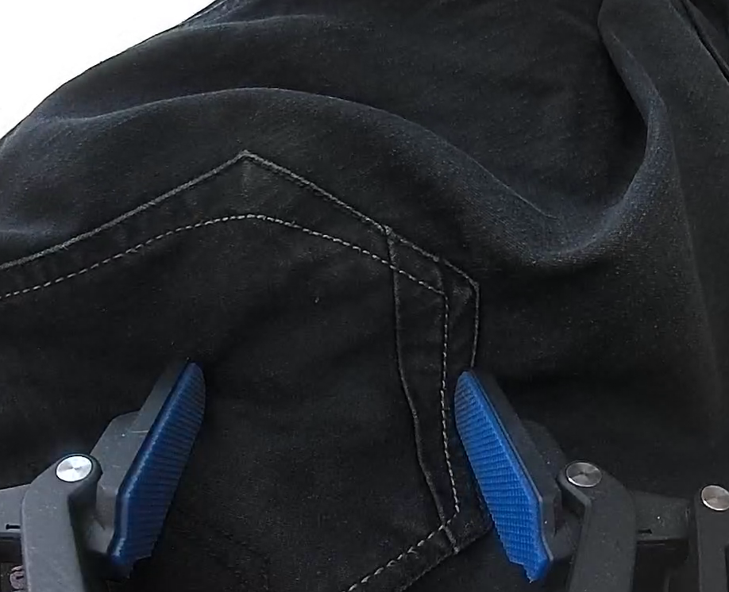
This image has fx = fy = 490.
* **Distance (pixel x=130, y=458, pixel x=241, y=238) (centimetres):** 5.2
* **pixel x=130, y=458 camera range (centimetres):** 7.6
* **lens-to-pixel x=73, y=428 distance (centimetres):** 9.1
* **depth reading for pixel x=343, y=169 (centimetres):** 10.6
* **camera range to pixel x=241, y=238 (centimetres):** 10.3
* **pixel x=85, y=422 range from camera (centimetres):** 9.2
* **pixel x=465, y=265 z distance from camera (centimetres):** 11.2
